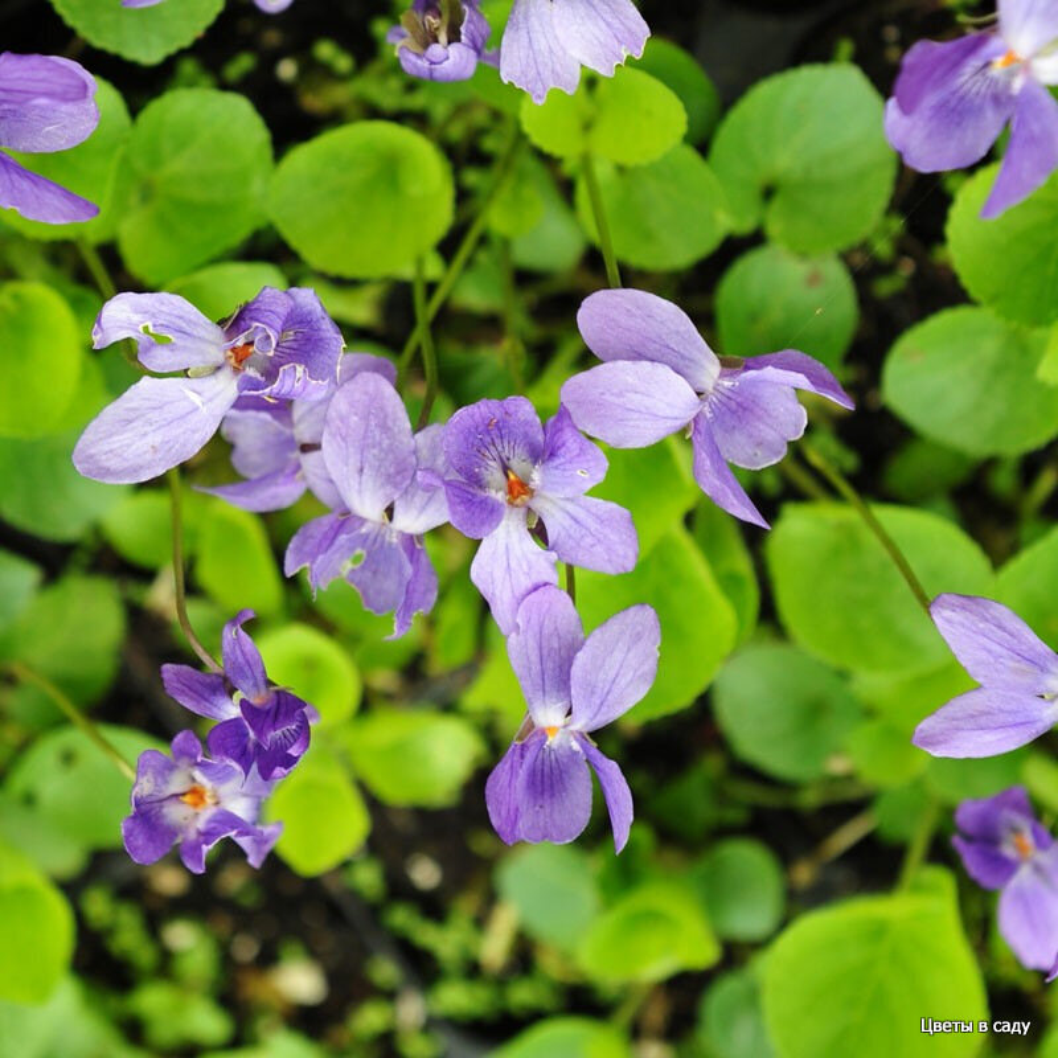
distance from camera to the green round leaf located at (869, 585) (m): 0.165
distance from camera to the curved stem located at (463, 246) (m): 0.154
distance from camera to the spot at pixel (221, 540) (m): 0.191
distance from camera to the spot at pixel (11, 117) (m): 0.128
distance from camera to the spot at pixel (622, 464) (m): 0.148
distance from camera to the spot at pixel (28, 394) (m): 0.157
